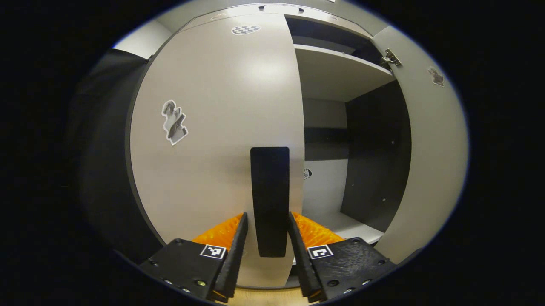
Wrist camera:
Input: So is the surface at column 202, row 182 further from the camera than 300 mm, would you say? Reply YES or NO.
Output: NO
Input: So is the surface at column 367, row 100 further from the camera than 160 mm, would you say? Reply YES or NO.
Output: YES
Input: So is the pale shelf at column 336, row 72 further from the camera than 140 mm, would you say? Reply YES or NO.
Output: YES
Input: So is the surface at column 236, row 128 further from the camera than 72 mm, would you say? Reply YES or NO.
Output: YES
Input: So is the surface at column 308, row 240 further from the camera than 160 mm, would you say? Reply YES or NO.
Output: NO
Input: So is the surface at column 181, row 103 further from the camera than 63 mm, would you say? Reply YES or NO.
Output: YES
